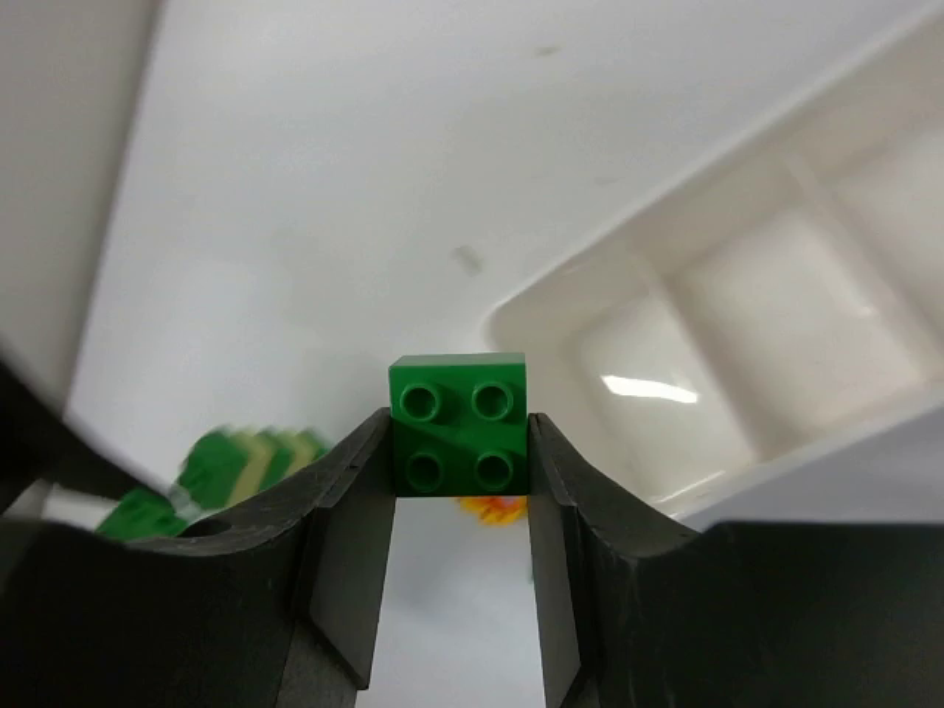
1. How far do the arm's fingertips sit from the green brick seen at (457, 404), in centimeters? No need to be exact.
Roughly 2 centimeters
